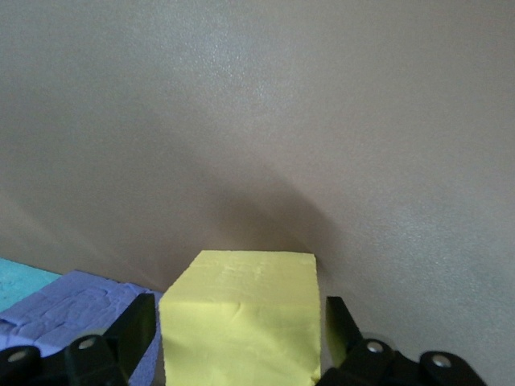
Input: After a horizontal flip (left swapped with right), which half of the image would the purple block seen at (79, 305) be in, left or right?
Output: right
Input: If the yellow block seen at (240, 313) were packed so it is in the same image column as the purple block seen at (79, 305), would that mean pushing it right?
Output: no
